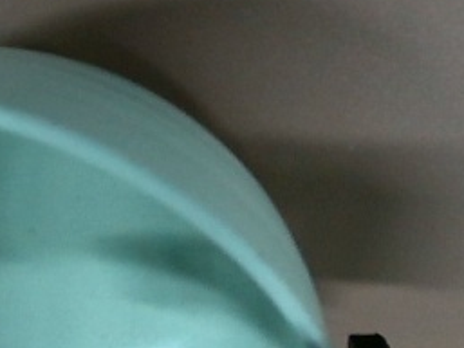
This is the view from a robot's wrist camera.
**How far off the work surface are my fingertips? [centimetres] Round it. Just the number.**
2

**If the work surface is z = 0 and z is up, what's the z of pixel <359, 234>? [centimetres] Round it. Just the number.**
0

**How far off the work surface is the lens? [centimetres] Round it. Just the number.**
13

